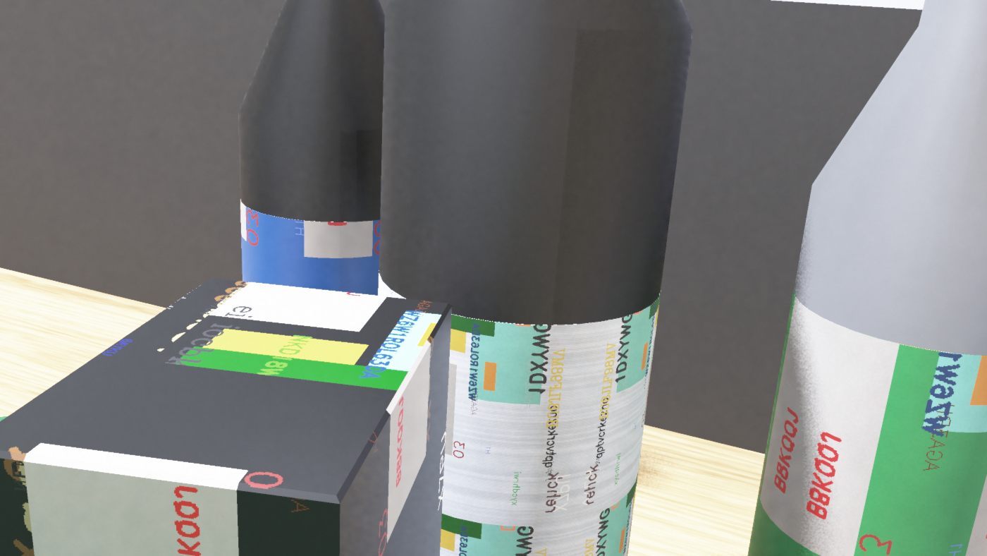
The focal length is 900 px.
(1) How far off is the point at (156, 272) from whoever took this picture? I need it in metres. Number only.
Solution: 0.657
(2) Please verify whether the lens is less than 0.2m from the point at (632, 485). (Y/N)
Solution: N
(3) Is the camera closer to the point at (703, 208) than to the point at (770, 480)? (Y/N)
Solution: N
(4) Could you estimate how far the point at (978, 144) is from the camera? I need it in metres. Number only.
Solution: 0.245
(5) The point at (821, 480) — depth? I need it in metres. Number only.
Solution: 0.283
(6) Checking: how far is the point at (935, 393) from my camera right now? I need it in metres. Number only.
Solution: 0.258
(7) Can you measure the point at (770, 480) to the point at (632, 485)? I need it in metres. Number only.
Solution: 0.055
